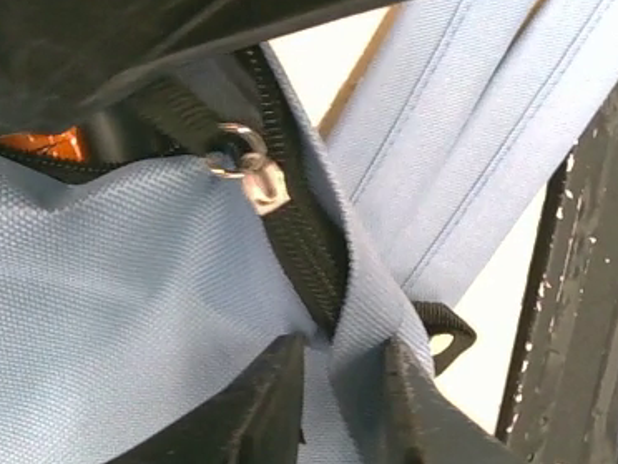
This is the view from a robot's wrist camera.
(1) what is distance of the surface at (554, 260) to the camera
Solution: The camera is 26.5 cm from the surface at (554, 260).
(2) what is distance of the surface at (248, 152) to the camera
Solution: The camera is 14.2 cm from the surface at (248, 152).
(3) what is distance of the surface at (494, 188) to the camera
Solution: The camera is 25.0 cm from the surface at (494, 188).
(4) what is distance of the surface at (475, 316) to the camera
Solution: The camera is 26.3 cm from the surface at (475, 316).
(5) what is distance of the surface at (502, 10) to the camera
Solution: The camera is 23.4 cm from the surface at (502, 10).
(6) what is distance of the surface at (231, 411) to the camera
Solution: The camera is 9.9 cm from the surface at (231, 411).
